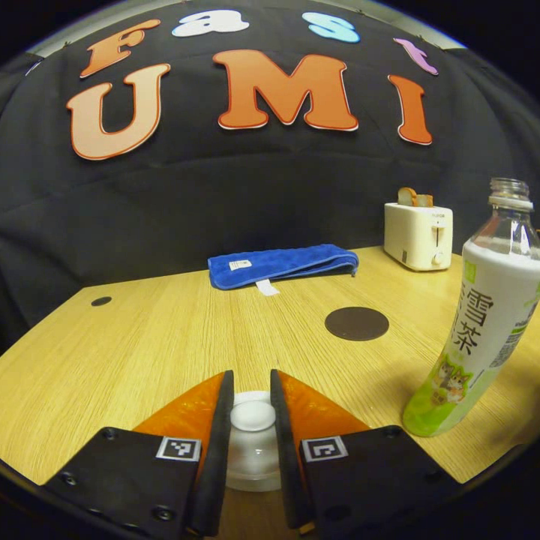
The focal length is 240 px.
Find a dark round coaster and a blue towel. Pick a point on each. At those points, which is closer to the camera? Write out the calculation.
Dark round coaster: pixel (355, 323), depth ≈ 31.3 cm
Blue towel: pixel (238, 268), depth ≈ 53.5 cm
Depths: 31.3 < 53.5
Closer to the camera: dark round coaster
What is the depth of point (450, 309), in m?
0.284
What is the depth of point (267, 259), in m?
0.560
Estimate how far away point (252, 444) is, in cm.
8.5
